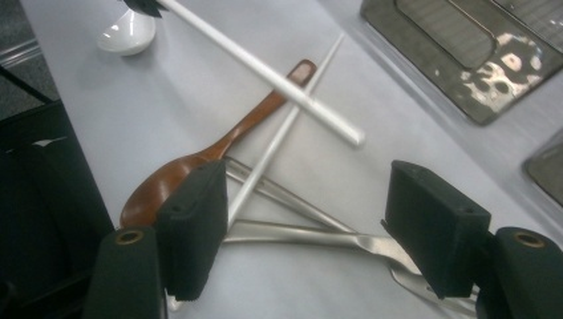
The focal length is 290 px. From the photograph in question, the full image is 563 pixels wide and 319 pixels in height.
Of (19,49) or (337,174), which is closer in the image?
(337,174)

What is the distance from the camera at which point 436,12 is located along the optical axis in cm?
20.2

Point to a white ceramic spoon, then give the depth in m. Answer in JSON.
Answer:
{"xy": [129, 33], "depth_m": 0.241}

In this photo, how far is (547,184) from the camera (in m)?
0.197

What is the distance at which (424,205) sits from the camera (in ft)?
0.265

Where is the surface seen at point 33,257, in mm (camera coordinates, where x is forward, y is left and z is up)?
(206, 177, -70)

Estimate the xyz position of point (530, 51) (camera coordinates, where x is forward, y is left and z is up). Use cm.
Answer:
(24.1, -20.9, 9.1)

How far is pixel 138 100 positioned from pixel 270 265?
162mm

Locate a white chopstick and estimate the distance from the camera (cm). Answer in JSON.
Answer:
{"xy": [266, 72], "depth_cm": 23.7}

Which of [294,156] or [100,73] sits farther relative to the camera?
[100,73]

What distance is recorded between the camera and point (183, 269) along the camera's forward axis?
70 mm

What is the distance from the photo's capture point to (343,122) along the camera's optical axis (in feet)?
0.730

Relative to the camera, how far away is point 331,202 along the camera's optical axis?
198 mm

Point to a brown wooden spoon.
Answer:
(198, 162)

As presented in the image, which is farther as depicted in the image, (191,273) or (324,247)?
(324,247)

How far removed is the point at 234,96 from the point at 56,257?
0.181 meters

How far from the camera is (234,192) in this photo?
0.200 metres

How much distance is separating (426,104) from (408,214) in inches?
6.88

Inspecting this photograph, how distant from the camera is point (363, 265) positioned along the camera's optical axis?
183 millimetres

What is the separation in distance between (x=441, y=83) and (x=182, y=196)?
0.745 feet
